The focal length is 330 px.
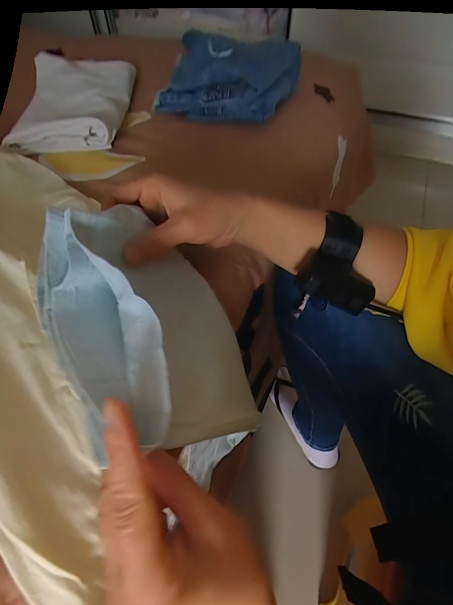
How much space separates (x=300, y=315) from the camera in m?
0.377

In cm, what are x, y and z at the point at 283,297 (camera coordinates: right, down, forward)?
(6.6, -0.6, 38.1)

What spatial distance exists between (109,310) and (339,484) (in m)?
0.613

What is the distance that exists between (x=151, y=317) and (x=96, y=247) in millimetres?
70

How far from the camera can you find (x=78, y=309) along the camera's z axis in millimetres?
229

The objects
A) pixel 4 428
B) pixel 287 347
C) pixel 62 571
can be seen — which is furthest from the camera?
pixel 287 347

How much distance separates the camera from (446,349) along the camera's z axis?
314 millimetres

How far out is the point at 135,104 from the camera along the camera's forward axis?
0.566 meters

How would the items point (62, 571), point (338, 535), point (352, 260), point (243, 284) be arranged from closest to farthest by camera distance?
point (62, 571) → point (352, 260) → point (243, 284) → point (338, 535)

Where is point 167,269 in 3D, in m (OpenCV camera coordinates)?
(-0.050, -0.028, 0.281)

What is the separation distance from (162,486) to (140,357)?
0.071m

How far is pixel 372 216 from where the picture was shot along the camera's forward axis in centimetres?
159.5

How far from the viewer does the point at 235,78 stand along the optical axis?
46.1 cm

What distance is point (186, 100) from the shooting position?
1.617ft

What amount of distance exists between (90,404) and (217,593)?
111 mm

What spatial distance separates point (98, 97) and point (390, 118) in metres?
1.218

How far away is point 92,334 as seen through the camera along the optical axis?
8.60 inches

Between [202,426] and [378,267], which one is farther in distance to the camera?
[378,267]

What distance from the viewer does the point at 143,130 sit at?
488 millimetres

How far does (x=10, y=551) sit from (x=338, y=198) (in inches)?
53.88

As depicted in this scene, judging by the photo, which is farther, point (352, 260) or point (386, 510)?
point (386, 510)

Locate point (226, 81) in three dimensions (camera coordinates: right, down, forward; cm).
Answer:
(0.0, -31.0, 45.9)

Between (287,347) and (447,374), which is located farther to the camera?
(287,347)
